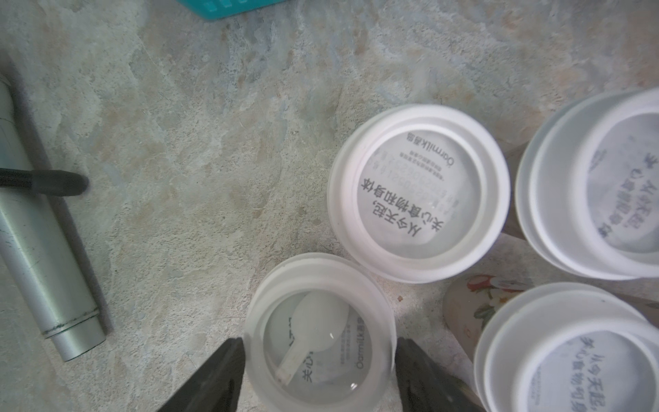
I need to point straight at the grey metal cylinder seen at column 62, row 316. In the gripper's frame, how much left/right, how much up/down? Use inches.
7.3 to the left, 1.8 down

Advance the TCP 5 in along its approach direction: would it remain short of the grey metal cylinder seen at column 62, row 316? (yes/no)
No.

